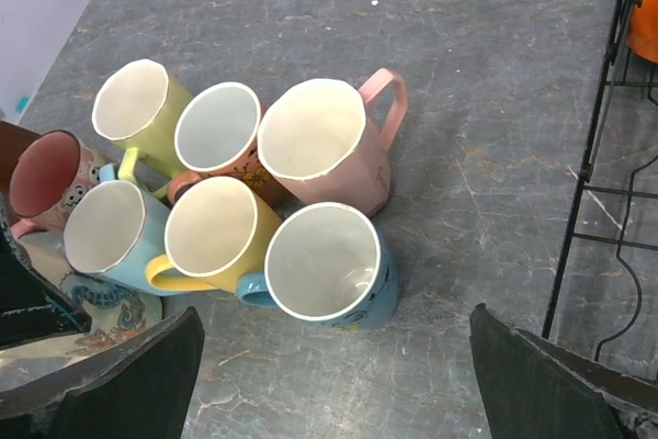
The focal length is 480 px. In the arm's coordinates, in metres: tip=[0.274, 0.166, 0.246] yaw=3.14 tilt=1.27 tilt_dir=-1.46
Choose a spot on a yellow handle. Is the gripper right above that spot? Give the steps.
Yellow handle: pixel (131, 158)
Where the gripper would land: (445, 390)
Error right in the picture ≈ -0.240 m
Error up in the picture ≈ 0.194 m
Picture right, in the arm's axes = (cos(yaw), sin(yaw)) = (cos(3.14), sin(3.14)) = (-1.000, 0.002)
Picture up, in the arm's axes = (-sin(yaw), cos(yaw)) = (-0.002, -1.000)
Move = error right × picture right + error up × picture up = -0.240 × (-1.000, 0.002) + 0.194 × (-0.002, -1.000) = (0.240, -0.194) m
Goal = tip + move = (0.274, 0.166) + (0.240, -0.194) = (0.514, -0.028) m
Distance to move = √(0.240² + (-0.194)²) = 0.309 m
Lined up (within 0.02 m)? 0.309 ≥ 0.02, so no
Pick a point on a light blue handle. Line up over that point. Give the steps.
Light blue handle: pixel (253, 293)
Where the gripper would land: (445, 390)
Error right in the picture ≈ -0.119 m
Error up in the picture ≈ 0.064 m
Picture right, in the arm's axes = (cos(yaw), sin(yaw)) = (cos(3.14), sin(3.14)) = (-1.000, 0.002)
Picture up, in the arm's axes = (-sin(yaw), cos(yaw)) = (-0.002, -1.000)
Move = error right × picture right + error up × picture up = -0.119 × (-1.000, 0.002) + 0.064 × (-0.002, -1.000) = (0.119, -0.064) m
Goal = tip + move = (0.274, 0.166) + (0.119, -0.064) = (0.393, 0.102) m
Distance to move = √(0.119² + (-0.064)²) = 0.135 m
Lined up to begin with (within 0.02 m)? 0.135 ≥ 0.02, so no
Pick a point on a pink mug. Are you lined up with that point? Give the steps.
Pink mug: pixel (324, 147)
Where the gripper would land: (445, 390)
Error right in the picture ≈ -0.069 m
Error up in the picture ≈ 0.181 m
Picture right, in the arm's axes = (cos(yaw), sin(yaw)) = (cos(3.14), sin(3.14)) = (-1.000, 0.002)
Picture up, in the arm's axes = (-sin(yaw), cos(yaw)) = (-0.002, -1.000)
Move = error right × picture right + error up × picture up = -0.069 × (-1.000, 0.002) + 0.181 × (-0.002, -1.000) = (0.069, -0.181) m
Goal = tip + move = (0.274, 0.166) + (0.069, -0.181) = (0.343, -0.015) m
Distance to move = √(0.069² + (-0.181)²) = 0.194 m
Lined up (within 0.02 m)? 0.194 ≥ 0.02, so no
